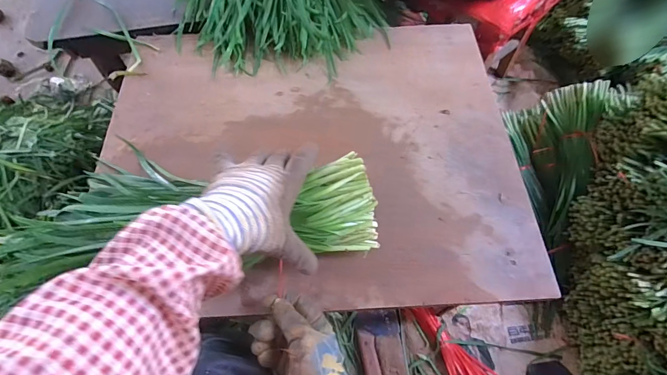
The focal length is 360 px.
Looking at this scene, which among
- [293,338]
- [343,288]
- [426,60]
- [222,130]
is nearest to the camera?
[293,338]

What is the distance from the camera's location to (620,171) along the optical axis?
683mm

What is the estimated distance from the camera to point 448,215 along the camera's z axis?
459mm

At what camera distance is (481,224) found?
18.01 inches

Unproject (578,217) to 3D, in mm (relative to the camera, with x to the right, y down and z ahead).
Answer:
(496, 62, 719)

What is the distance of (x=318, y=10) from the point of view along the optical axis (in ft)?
1.94

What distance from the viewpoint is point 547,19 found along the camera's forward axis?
1037 millimetres

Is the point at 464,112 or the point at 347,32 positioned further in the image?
the point at 347,32

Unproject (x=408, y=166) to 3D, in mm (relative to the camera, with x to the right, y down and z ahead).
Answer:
(105, -29, 497)

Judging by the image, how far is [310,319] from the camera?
38.0 cm

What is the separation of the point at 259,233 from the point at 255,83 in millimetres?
342

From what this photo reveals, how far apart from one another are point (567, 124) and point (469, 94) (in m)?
0.36

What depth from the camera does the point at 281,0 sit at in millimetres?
590

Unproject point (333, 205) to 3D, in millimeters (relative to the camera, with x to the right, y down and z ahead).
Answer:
(0, 19, 382)

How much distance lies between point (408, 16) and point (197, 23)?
81.3 cm

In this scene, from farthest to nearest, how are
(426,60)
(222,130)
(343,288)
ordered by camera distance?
(426,60), (222,130), (343,288)

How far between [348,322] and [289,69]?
1.736ft

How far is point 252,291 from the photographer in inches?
16.46

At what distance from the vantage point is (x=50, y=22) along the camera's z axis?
2.021ft

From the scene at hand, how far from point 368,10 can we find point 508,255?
1.505 ft

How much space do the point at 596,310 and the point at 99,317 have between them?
81.4cm

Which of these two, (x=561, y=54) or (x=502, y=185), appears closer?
(x=502, y=185)

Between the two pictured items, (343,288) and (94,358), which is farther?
(343,288)
